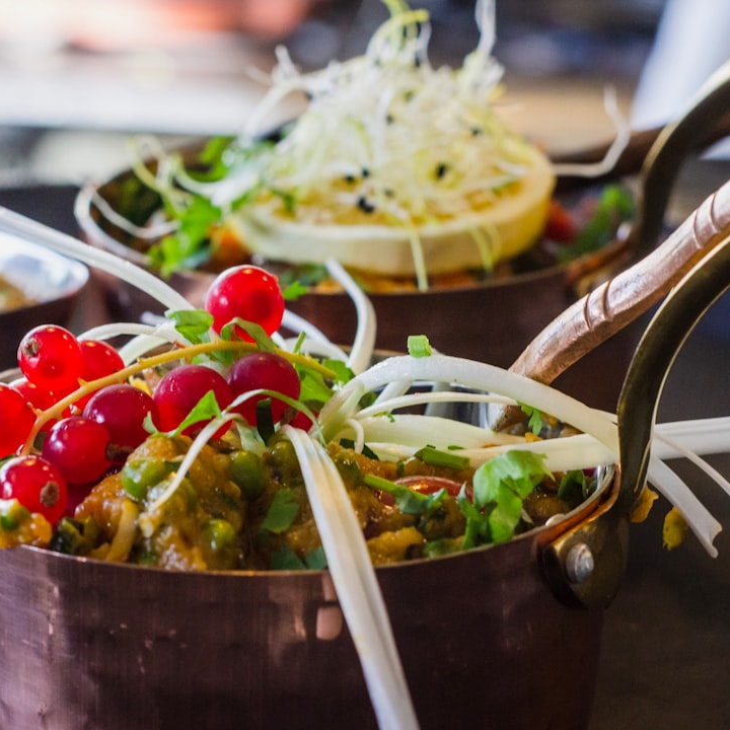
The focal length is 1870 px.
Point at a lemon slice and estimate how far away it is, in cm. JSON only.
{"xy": [400, 242], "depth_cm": 36.5}
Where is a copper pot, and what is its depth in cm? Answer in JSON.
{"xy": [398, 311], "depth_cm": 32.4}
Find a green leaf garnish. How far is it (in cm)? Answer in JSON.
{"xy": [507, 490], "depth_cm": 22.0}
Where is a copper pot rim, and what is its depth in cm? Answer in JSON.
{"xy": [534, 534], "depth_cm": 21.2}
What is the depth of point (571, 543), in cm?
21.4
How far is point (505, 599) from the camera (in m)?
0.21
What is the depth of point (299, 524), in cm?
21.9
